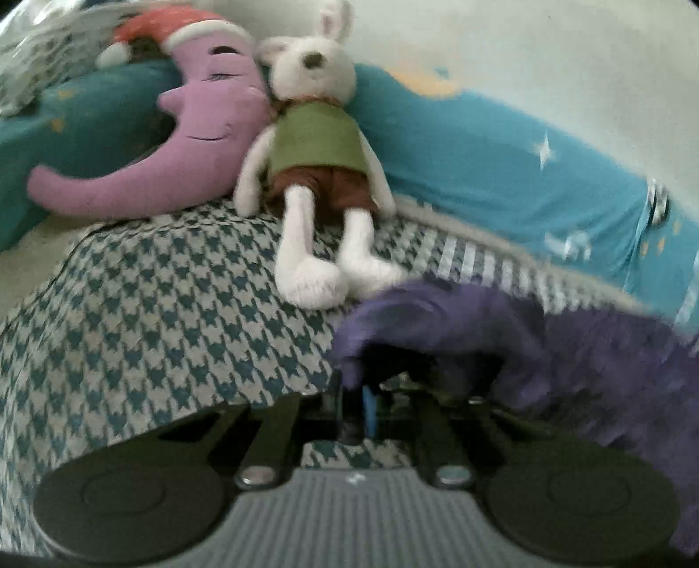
1. am i right that the spot at pixel <126, 301> is further from camera than the spot at pixel <126, 362>
Yes or no?
yes
2. How far into the scene is the spot at pixel <131, 367>, counting from the camera? [m] Just the number.
0.191
3. How much more remote from the camera is the spot at pixel <335, 46> than the spot at pixel <602, 343>? [m] Just the number.
0.073
4. camera to the spot at pixel <310, 258> distance pls
[m] Just the number.
0.261
5. Let me check the distance from the spot at pixel <186, 105> to the spot at pixel <131, 367>. [m] Just the number.
0.308
6. Could you estimate how far the spot at pixel <186, 105> is from the camera? [m] Just the number.
0.322
